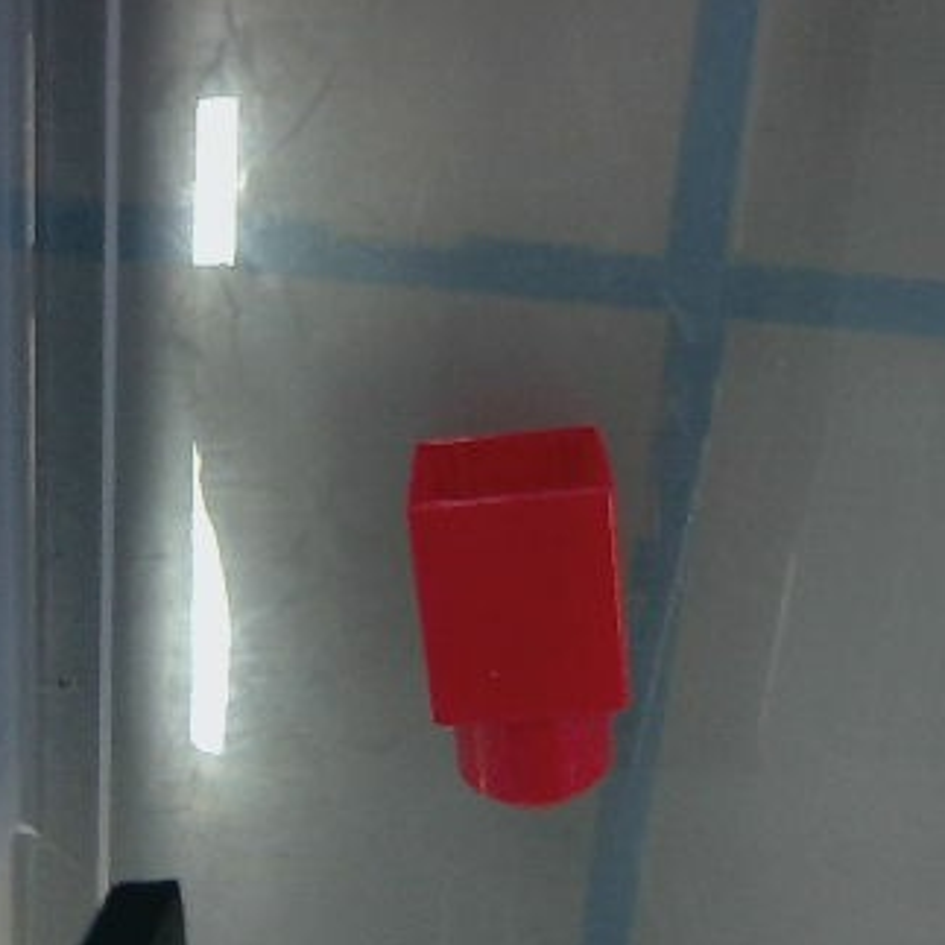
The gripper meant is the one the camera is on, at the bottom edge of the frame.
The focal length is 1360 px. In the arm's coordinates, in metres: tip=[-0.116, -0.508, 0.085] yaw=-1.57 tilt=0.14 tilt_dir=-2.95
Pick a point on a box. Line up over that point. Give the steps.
Box: pixel (525, 598)
Where the gripper would land: (560, 722)
Gap right in the picture ≈ -0.005 m
Gap up in the picture ≈ 0.021 m
Picture right, in the arm's axes = (cos(yaw), sin(yaw)) = (cos(-1.57), sin(-1.57)) = (0.001, -1.000)
Picture up, in the arm's axes = (-sin(yaw), cos(yaw)) = (1.000, 0.001)
Move = gap right · picture right + gap up · picture up = -0.005 · (0.001, -1.000) + 0.021 · (1.000, 0.001) = (0.021, 0.005) m
Goal = tip + move = (-0.116, -0.508) + (0.021, 0.005) = (-0.095, -0.503) m
Distance to move = √(0.021² + 0.005²) = 0.022 m
Lined up already (within 0.02 m)? 0.022 ≥ 0.02, so no
